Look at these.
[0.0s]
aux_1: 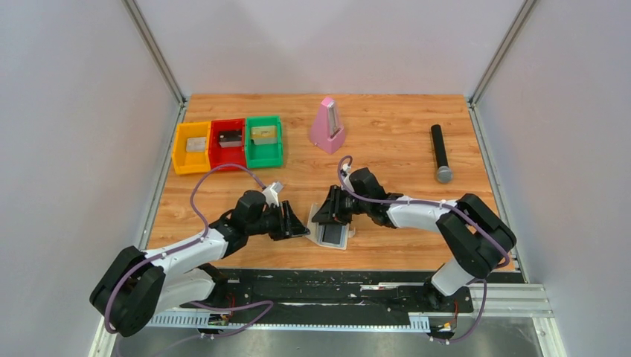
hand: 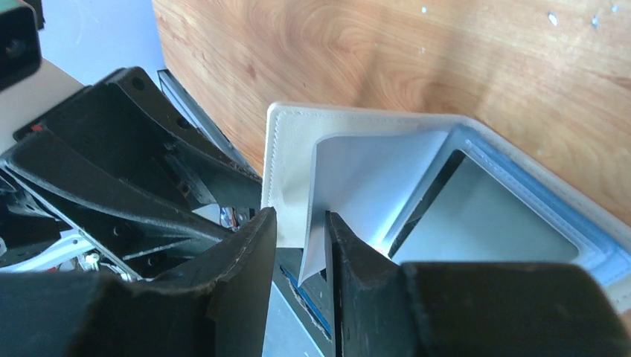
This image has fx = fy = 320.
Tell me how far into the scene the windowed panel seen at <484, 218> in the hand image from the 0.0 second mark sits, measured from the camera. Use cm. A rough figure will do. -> 14 centimetres
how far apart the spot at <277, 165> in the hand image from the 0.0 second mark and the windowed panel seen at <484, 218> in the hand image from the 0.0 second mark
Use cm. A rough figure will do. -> 9 centimetres
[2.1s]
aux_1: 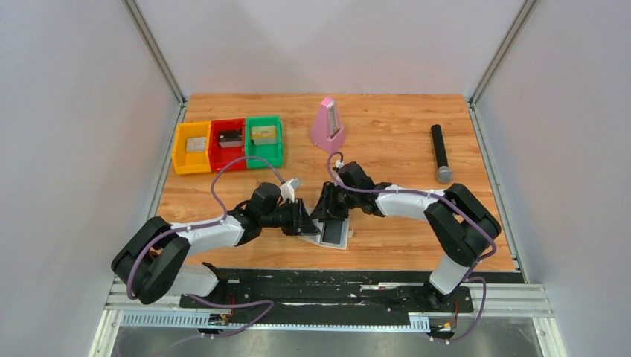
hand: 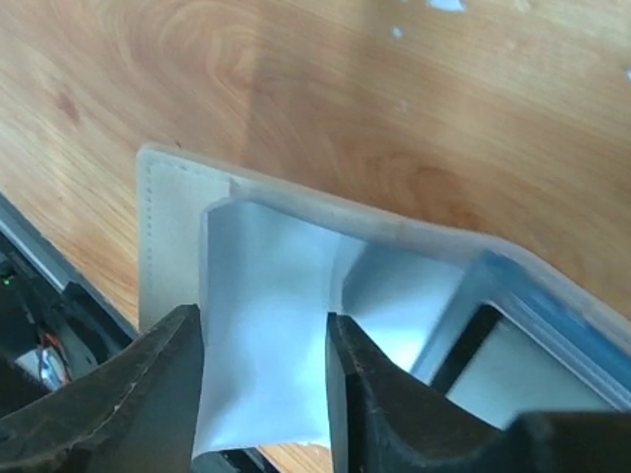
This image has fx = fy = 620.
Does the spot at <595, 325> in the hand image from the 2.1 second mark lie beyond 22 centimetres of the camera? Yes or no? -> no
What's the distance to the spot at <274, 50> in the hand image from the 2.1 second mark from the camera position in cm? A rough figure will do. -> 16 centimetres
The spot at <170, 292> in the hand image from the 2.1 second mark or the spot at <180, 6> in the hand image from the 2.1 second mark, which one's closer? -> the spot at <170, 292> in the hand image from the 2.1 second mark
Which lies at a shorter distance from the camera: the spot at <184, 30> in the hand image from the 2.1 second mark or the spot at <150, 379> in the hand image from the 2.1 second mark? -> the spot at <150, 379> in the hand image from the 2.1 second mark
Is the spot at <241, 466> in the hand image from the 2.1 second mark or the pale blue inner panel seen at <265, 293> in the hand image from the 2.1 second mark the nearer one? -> the pale blue inner panel seen at <265, 293> in the hand image from the 2.1 second mark
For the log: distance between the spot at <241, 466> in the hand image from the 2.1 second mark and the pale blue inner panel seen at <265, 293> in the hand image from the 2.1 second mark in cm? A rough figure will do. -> 19 centimetres
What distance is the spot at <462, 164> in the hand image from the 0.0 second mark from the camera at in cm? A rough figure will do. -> 13 centimetres
